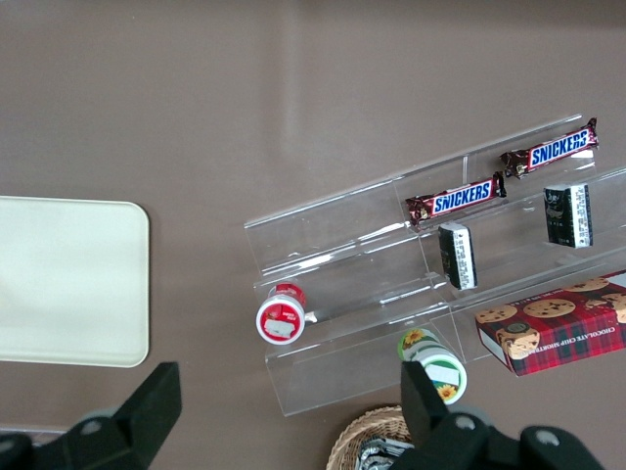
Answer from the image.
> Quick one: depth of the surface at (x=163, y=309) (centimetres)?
60 cm
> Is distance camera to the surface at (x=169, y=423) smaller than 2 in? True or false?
false
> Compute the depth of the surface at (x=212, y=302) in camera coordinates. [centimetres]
60 cm
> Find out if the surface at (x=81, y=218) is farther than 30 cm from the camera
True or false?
true
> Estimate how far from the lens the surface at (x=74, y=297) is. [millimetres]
612 mm
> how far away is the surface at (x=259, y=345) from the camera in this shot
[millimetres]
607 mm
